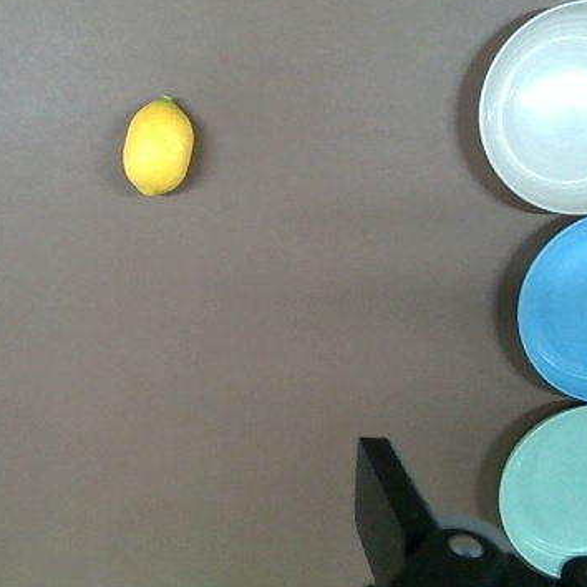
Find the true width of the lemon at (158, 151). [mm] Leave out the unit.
60
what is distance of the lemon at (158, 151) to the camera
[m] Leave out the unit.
0.574
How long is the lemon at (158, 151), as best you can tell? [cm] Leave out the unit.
9.3
